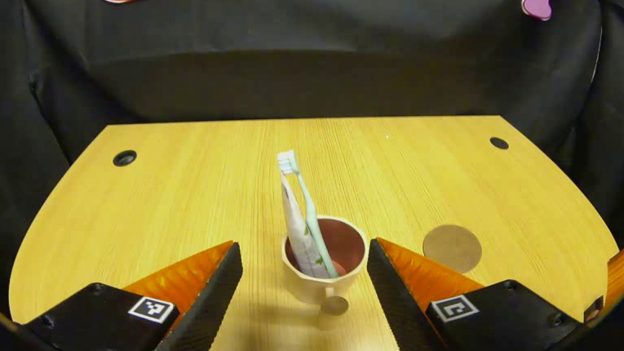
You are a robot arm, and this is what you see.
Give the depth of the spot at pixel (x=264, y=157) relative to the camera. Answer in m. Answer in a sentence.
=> The camera is separated from the spot at pixel (x=264, y=157) by 0.434 meters.
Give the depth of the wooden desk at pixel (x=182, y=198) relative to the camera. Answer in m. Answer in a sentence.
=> The camera is separated from the wooden desk at pixel (x=182, y=198) by 0.350 meters.
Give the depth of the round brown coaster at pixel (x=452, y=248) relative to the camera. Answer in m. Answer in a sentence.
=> The camera is separated from the round brown coaster at pixel (x=452, y=248) by 0.299 meters.
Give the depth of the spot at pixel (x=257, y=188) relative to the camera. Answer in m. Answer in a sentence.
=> The camera is separated from the spot at pixel (x=257, y=188) by 0.379 meters.
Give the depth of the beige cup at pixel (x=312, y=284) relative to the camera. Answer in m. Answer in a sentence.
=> The camera is separated from the beige cup at pixel (x=312, y=284) by 0.192 meters.
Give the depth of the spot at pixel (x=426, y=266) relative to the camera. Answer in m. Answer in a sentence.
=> The camera is separated from the spot at pixel (x=426, y=266) by 0.113 meters.
